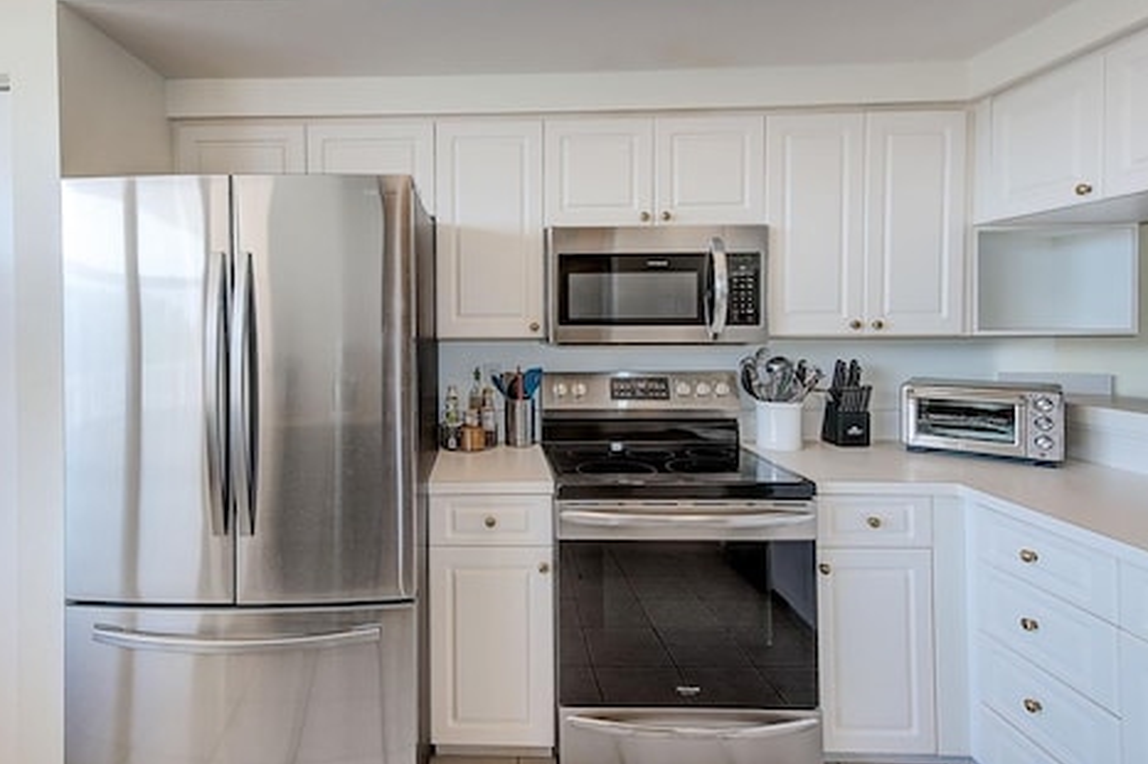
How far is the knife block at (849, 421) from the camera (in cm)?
243.2
